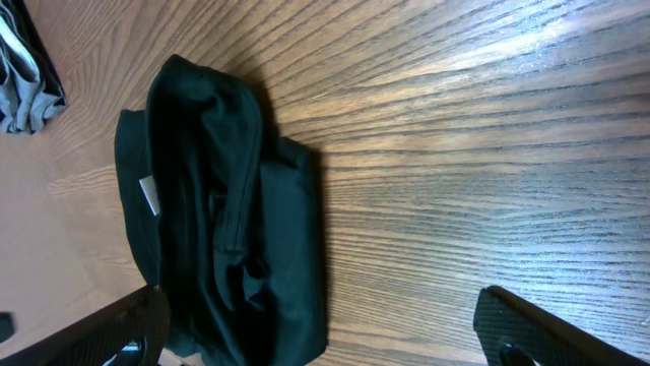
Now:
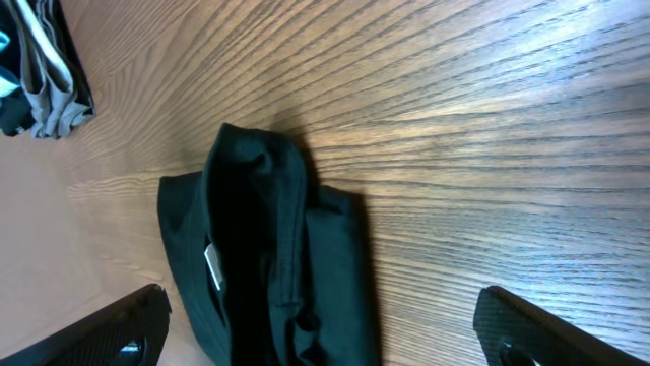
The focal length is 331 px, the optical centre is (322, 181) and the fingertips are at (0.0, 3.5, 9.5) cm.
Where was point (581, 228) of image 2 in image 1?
[559, 184]
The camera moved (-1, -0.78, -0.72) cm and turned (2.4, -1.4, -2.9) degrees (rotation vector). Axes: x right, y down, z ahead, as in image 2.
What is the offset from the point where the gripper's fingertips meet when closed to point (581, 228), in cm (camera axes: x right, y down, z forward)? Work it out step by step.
In image 1: (559, 184)
Lens distortion: small
Corrected for the turn = (559, 184) rotated by (-2.4, 1.4, 2.9) degrees = (571, 211)
Parallax in y = 211 - 228 = -17 px
Pixels from centre = 211 - 181 = 30 px
Depth = (focal length · move down - pixels from centre · move ahead) / parallax = (331 · (-0.78) - 30 · (-0.72)) / (-17) = (-258.18 - (-21.6)) / (-17) = -236.58 / (-17) = 13.9 cm
Right of the camera ≈ 11.1 cm
Down from the camera ≈ 2.0 cm
From the fingertips = (right, down, depth) - fingertips = (11.1, 2.0, 13.9) - (0.0, 3.5, 9.5) = (11.1, -1.5, 4.4) cm
Between the fingers? no
